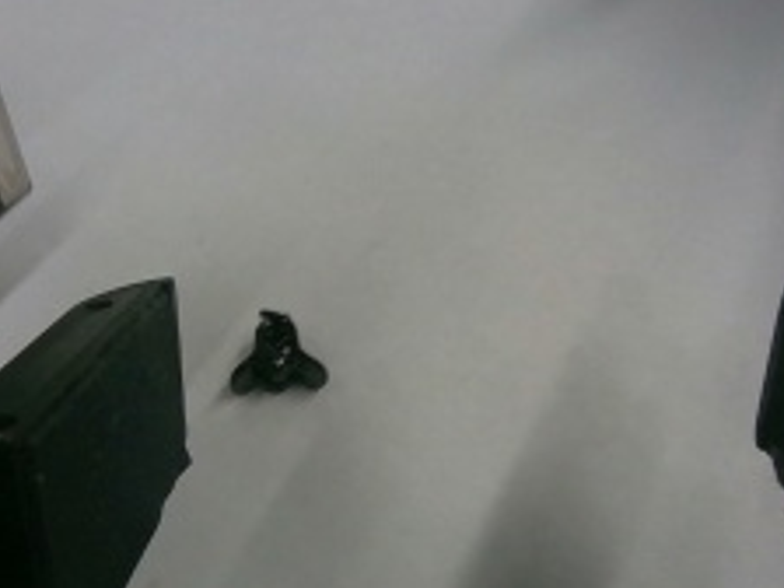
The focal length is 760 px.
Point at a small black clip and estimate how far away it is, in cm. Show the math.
Pixel: (281, 369)
Opposite edges: (276, 312), (280, 389)
Span in the image = √((280 − 276)² + (389 − 312)²) = 77 px
True span ≈ 1.3 cm
Depth = focal length × true span / span in the image = 760 × 1.3 / 77 = 12.8 cm
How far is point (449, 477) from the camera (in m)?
0.131
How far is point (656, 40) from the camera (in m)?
0.206
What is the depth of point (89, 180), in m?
0.158
